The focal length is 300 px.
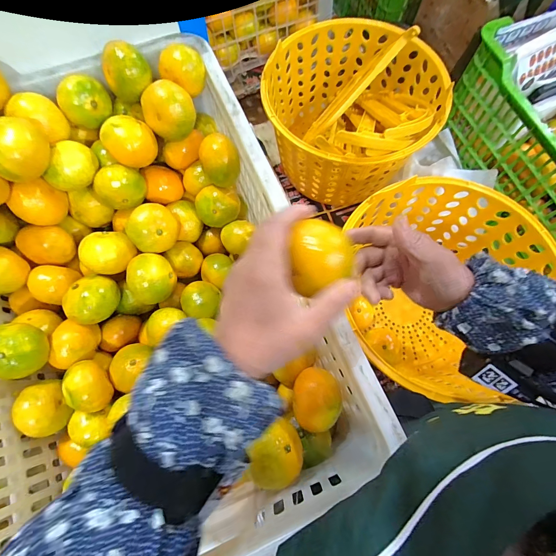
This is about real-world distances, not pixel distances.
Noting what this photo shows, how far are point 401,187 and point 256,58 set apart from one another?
49.9cm

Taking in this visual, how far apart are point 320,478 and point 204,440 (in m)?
0.186

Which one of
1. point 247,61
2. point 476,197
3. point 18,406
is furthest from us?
point 247,61

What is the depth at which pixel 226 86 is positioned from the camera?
39.1 cm

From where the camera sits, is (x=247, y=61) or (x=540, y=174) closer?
(x=540, y=174)

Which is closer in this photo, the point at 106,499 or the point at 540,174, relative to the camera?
the point at 106,499

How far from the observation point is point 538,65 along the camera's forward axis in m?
0.531

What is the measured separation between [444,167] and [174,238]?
1.915ft

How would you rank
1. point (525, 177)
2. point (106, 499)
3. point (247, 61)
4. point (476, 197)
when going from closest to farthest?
point (106, 499) → point (476, 197) → point (525, 177) → point (247, 61)

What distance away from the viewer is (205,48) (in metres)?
0.416

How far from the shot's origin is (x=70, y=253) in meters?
0.429

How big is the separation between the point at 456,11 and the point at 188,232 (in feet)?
2.225

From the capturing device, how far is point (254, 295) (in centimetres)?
20.1

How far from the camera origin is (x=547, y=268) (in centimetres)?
46.1

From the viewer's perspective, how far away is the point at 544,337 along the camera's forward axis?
26.6 centimetres

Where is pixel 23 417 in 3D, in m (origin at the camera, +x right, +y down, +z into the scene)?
(-0.308, 0.169, 0.364)

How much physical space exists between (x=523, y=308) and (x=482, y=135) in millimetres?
522

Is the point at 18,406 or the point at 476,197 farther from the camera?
the point at 476,197

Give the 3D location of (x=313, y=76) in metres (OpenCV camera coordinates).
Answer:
(0.081, -0.455, 0.679)

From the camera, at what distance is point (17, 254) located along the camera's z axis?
1.316 ft

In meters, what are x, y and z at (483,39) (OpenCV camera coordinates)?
(0.360, -0.418, 0.527)

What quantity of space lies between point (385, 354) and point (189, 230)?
38.9cm

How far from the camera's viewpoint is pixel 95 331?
419 mm
